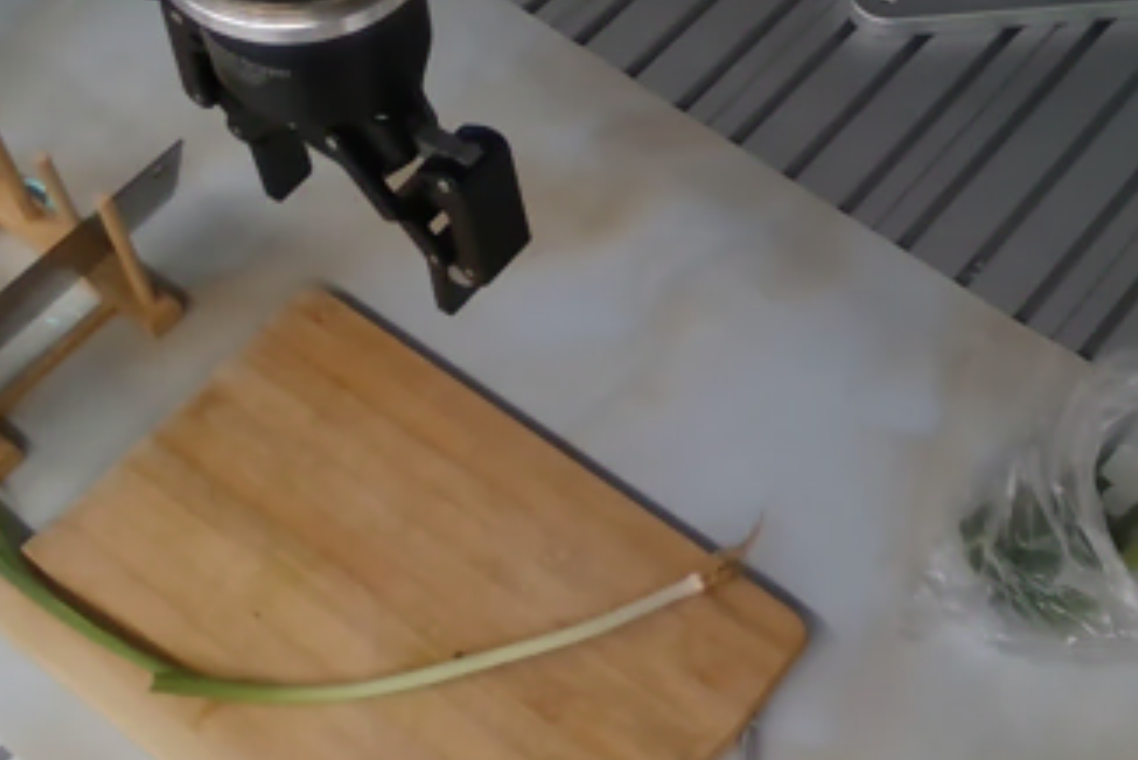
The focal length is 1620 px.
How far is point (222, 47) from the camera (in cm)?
51.4
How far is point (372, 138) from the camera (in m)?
0.555
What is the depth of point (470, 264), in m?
0.575
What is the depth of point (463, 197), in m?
0.545
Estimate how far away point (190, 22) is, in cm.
57.8
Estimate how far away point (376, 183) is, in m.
0.568
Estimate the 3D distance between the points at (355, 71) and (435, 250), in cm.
8.8
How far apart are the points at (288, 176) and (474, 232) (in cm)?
13.3
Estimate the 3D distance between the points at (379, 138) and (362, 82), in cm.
3.2
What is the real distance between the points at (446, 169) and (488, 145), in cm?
1.8
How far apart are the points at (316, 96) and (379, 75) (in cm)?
2.1
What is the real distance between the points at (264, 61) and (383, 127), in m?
0.051
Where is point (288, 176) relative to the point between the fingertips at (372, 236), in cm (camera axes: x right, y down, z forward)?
-3.5, -2.5, 0.7
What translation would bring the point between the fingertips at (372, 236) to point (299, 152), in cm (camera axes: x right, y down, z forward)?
-3.0, -3.4, 0.4
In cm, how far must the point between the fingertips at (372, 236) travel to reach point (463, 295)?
5.8
